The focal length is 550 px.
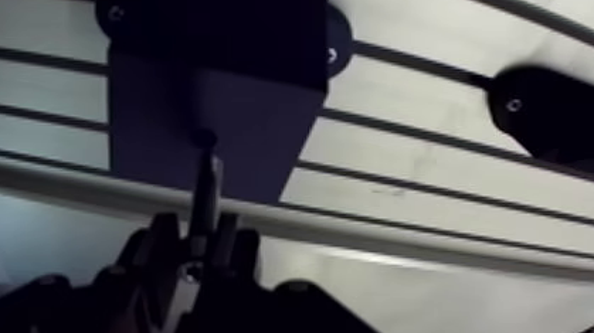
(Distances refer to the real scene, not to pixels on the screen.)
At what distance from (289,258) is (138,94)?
0.843ft

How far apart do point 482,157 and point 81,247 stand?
314 millimetres

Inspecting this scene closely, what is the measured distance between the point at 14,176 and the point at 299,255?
222 mm

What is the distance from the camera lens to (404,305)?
0.487m

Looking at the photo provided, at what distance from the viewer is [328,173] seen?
0.340 meters

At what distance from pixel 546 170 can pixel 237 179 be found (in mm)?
214

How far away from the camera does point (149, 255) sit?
146 mm

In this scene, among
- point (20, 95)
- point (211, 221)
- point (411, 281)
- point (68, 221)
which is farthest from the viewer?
point (411, 281)

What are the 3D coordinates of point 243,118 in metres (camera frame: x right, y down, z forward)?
(-0.019, -0.017, 0.192)

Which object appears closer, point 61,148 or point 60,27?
point 60,27

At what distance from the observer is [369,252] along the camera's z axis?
40.3 centimetres

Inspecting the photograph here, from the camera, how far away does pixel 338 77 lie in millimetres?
271

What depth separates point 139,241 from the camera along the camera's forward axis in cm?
16.0

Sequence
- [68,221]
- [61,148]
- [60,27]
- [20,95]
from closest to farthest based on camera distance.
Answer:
[60,27], [20,95], [61,148], [68,221]

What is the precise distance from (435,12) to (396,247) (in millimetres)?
222

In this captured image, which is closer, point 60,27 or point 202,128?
point 202,128

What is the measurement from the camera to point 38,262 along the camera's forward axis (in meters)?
0.450

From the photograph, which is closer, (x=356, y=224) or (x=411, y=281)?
(x=356, y=224)

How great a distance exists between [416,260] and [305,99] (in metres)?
0.263

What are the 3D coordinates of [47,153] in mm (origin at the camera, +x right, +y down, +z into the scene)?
(-164, -9, 332)

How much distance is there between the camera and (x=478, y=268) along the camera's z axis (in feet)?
1.391

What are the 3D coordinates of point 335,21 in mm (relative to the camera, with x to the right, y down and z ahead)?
(17, -64, 233)

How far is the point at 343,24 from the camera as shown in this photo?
9.31 inches
